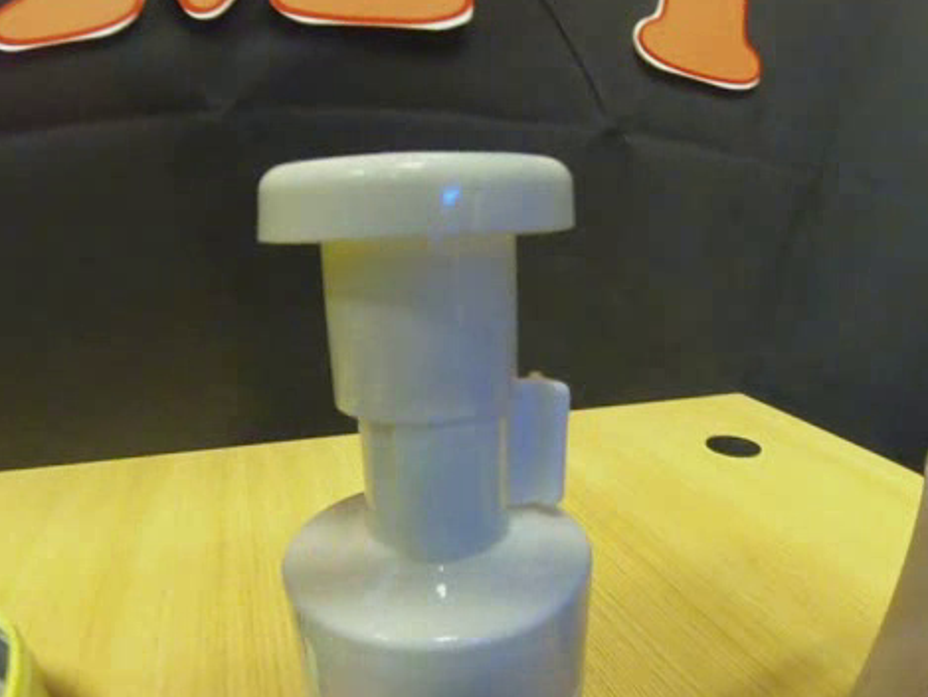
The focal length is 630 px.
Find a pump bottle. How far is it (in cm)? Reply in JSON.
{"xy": [436, 648], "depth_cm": 8.1}
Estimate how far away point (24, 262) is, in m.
0.385
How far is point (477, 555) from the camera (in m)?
0.093
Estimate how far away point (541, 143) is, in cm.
46.5
